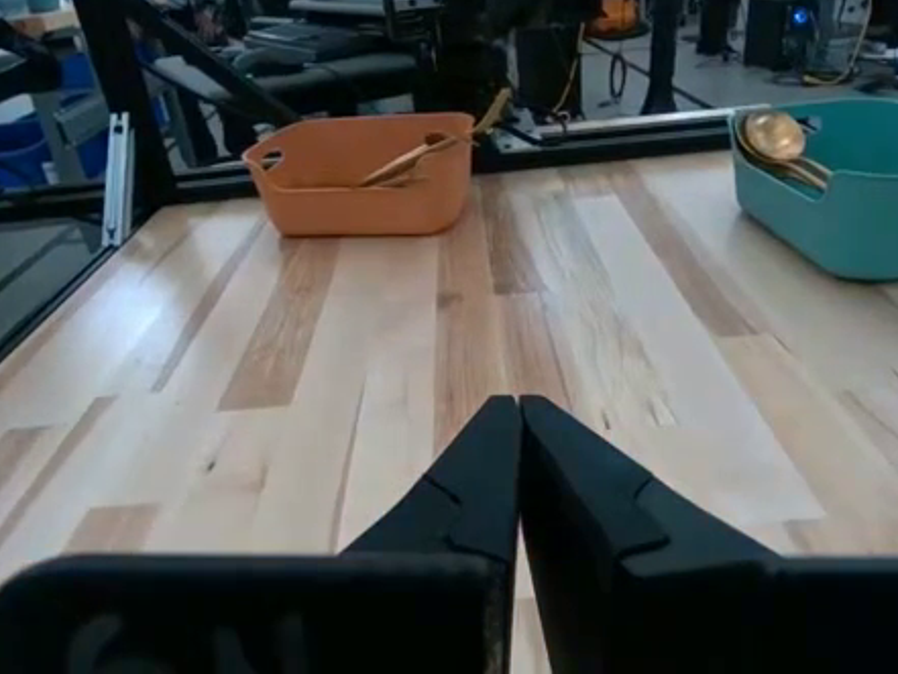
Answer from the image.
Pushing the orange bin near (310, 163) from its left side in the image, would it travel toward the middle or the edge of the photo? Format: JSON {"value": "the middle"}
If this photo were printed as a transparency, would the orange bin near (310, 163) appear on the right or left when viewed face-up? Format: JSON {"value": "left"}
